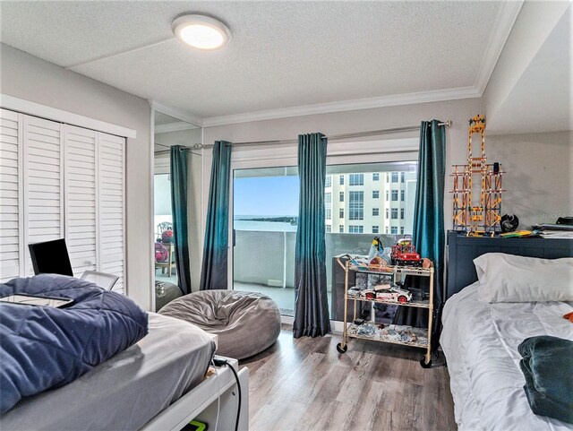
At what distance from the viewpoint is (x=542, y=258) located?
94.1 inches

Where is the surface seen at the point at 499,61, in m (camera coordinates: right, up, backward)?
(1.48, 1.07, -2.28)

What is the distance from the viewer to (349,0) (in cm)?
177

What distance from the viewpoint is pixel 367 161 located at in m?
3.40

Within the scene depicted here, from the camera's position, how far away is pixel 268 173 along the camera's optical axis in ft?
12.9

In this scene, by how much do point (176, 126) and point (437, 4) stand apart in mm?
2941

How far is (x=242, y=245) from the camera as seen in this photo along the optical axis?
4.11 m

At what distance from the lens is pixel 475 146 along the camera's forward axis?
2.96 meters

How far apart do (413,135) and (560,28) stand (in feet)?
6.27

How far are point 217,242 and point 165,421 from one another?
2.96 m

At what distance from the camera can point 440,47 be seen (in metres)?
2.27

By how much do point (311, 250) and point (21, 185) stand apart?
2485mm

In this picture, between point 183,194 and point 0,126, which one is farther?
point 183,194

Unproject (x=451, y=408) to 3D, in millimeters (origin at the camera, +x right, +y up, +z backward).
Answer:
(1064, -1240, -2109)

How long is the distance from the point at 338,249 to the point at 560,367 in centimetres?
256

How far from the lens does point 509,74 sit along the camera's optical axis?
1.96m

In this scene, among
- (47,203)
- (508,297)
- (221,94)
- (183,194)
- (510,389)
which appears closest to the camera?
(510,389)

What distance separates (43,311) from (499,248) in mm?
2800

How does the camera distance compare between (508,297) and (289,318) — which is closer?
(508,297)

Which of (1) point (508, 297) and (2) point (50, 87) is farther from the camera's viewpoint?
(2) point (50, 87)

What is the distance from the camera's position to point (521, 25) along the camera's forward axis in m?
1.75

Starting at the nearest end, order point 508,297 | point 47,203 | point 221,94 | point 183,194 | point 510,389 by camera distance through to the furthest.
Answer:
point 510,389, point 508,297, point 47,203, point 221,94, point 183,194

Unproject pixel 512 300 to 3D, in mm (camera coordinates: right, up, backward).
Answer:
(1434, -540, -2078)
